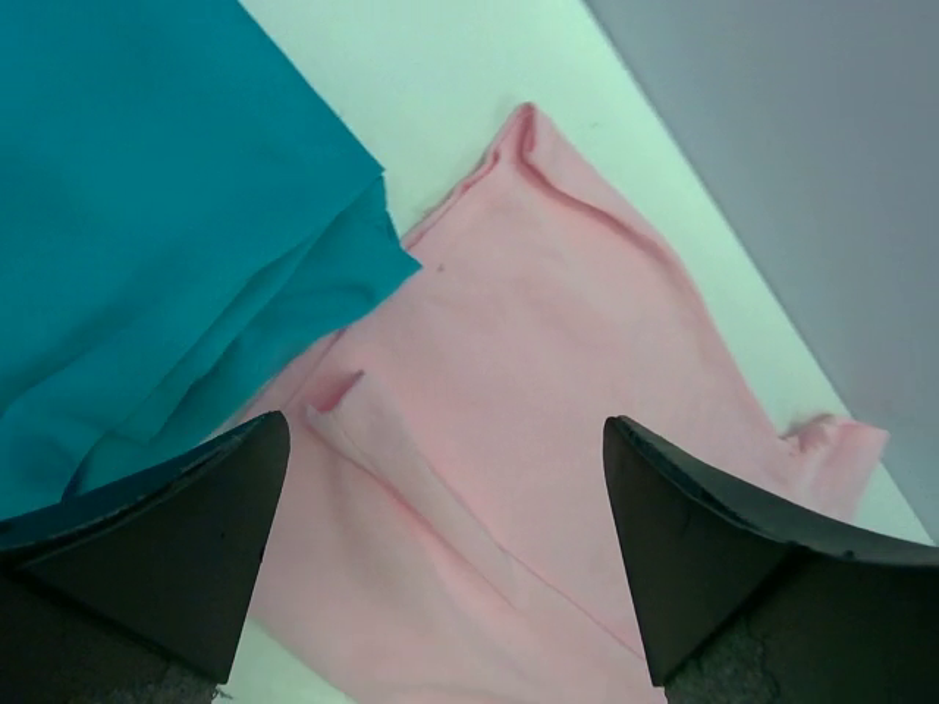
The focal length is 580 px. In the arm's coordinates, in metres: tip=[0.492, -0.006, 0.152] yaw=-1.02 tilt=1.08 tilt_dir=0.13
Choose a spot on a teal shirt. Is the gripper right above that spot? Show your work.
Teal shirt: at (197, 228)
Spot straight below the gripper: (281, 409)
Gap right in the picture ≈ -0.042 m
Gap up in the picture ≈ 0.067 m
Picture right, in the arm's axes = (cos(yaw), sin(yaw)) = (cos(-1.02), sin(-1.02)) = (0.523, -0.852)
Picture up, in the arm's axes = (-sin(yaw), cos(yaw)) = (0.852, 0.523)
Move = gap right × picture right + gap up × picture up = -0.042 × (0.523, -0.852) + 0.067 × (0.852, 0.523) = (0.035, 0.071) m
New position = tip + move = (0.492, -0.006) + (0.035, 0.071) = (0.527, 0.065) m
Length of the move = √(0.035² + 0.071²) = 0.079 m
Lined up (within 0.02 m)? 0.079 ≥ 0.02, so no
